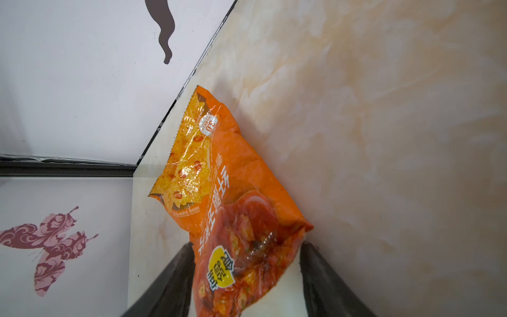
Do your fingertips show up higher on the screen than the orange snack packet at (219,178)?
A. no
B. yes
A.
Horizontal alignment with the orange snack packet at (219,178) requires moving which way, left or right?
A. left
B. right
A.
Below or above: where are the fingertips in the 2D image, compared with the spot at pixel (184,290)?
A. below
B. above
B.
